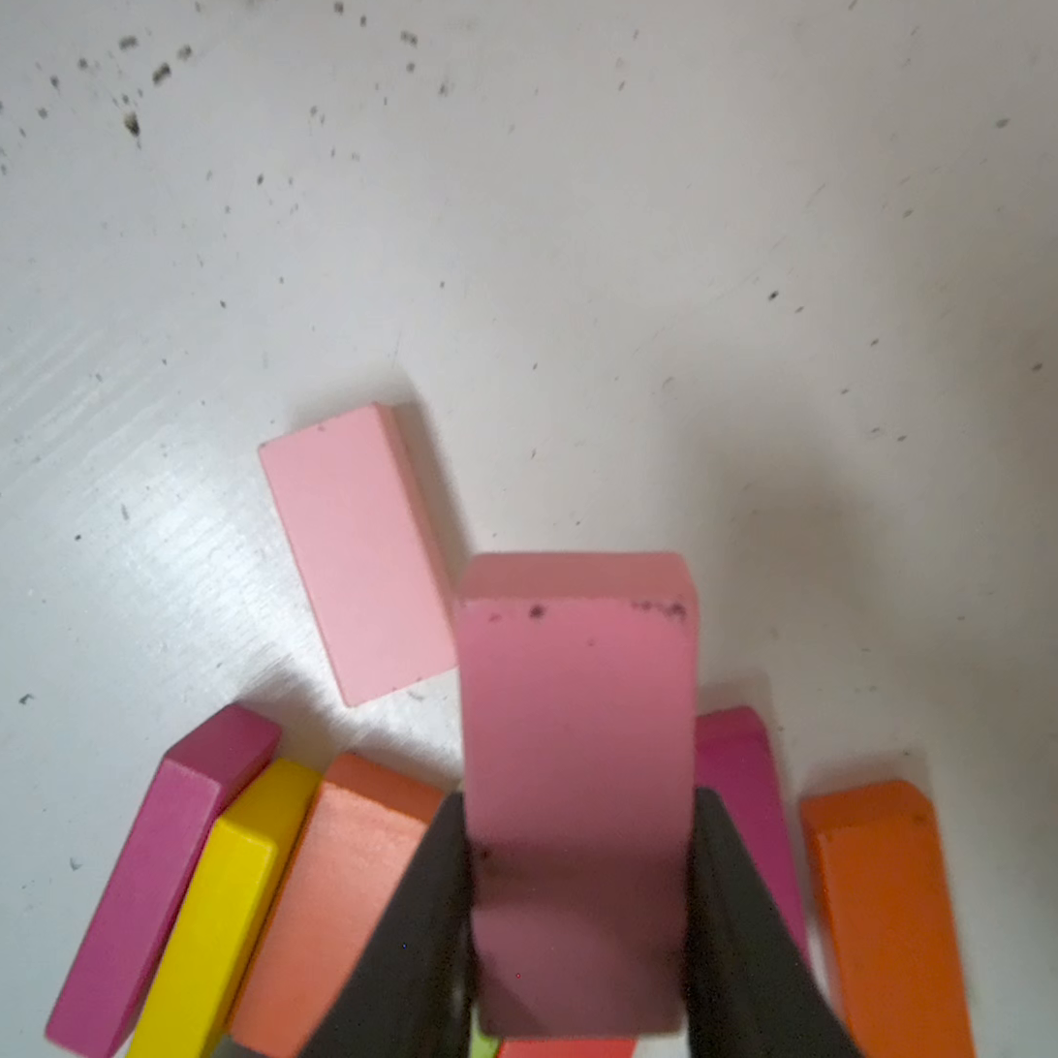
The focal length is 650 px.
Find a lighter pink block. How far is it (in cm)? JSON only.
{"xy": [357, 549], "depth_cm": 14.8}
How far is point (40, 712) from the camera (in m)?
0.157
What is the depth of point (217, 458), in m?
0.159
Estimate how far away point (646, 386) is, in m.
0.166
